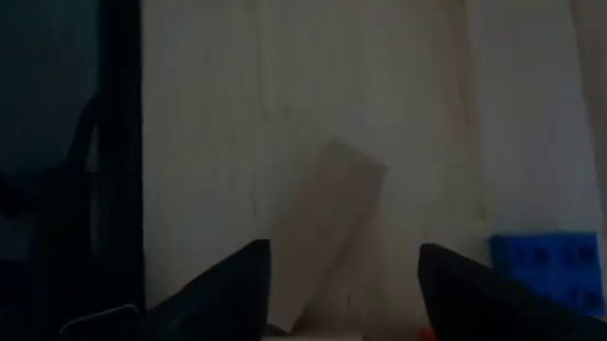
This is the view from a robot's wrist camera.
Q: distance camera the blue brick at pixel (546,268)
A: 0.133 m
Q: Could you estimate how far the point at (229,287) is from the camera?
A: 0.075 m
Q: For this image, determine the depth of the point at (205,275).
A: 0.081 m
